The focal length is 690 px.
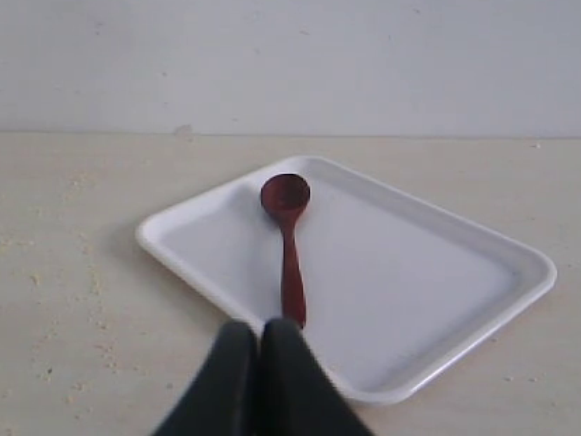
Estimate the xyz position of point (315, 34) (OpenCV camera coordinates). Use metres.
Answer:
(0.023, -0.171, 0.639)

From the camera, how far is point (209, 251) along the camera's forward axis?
1.699ft

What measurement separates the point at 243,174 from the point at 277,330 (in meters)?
0.523

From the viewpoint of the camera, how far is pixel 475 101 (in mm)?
655

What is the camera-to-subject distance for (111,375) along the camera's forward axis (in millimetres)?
414

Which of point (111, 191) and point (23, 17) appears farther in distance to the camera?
point (23, 17)

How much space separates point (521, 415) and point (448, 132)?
0.354m

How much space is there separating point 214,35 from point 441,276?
32.7 cm

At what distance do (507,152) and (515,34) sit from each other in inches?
4.16

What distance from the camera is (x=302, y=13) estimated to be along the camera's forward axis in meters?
0.630

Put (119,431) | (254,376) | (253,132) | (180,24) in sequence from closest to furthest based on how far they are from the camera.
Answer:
(254,376), (119,431), (180,24), (253,132)

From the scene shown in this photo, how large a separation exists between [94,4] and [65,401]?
1.332 ft

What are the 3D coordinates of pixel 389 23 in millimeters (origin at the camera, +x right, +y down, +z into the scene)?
(89, -177, 624)

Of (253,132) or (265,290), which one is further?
(253,132)

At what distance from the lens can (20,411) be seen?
392 millimetres

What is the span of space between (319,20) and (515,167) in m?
0.220

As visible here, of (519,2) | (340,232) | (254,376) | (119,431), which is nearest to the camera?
(254,376)

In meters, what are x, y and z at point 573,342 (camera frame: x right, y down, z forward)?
(0.167, 0.074, 0.424)

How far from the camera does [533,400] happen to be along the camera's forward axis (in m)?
0.387

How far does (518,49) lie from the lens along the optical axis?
2.042ft

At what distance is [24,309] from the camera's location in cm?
47.1

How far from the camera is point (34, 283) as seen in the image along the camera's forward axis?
0.496 metres

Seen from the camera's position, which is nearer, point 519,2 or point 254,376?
point 254,376
